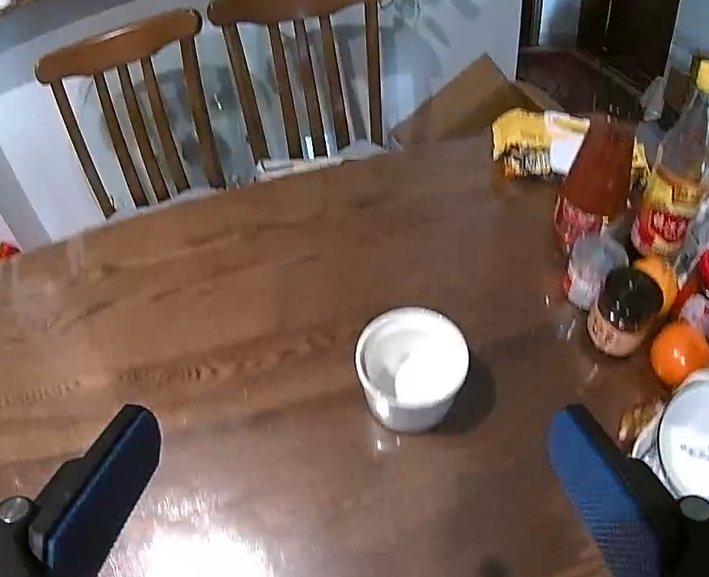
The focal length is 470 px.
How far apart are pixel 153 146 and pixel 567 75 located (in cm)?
251.5

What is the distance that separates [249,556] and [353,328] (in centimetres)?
22.3

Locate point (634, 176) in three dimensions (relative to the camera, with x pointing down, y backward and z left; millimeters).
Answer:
(-139, -499, -351)

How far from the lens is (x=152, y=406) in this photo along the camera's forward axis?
15.36 inches

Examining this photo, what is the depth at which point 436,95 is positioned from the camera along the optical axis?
1399 mm

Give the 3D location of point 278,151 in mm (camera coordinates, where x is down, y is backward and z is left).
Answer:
(-393, -1297, 219)

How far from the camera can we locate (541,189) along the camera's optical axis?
1.798ft

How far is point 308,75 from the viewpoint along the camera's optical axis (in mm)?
1092

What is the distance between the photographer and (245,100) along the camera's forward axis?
3.497 ft

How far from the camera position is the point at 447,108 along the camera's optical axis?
1.43 metres

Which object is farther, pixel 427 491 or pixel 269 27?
pixel 269 27

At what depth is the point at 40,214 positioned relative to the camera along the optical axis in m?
1.33

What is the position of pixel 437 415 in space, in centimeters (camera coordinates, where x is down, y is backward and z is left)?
(9.6, -34.0, -6.2)

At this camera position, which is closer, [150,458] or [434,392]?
[150,458]

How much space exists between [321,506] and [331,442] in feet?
0.18

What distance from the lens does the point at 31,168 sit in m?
1.20

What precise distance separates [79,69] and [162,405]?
3.060 feet

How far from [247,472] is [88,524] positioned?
0.29 m

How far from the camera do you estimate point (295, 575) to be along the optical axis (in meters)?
0.29

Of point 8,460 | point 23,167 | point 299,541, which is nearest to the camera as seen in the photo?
point 299,541

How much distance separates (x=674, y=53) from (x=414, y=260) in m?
2.58

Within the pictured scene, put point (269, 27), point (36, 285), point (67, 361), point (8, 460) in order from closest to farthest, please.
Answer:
1. point (8, 460)
2. point (67, 361)
3. point (36, 285)
4. point (269, 27)
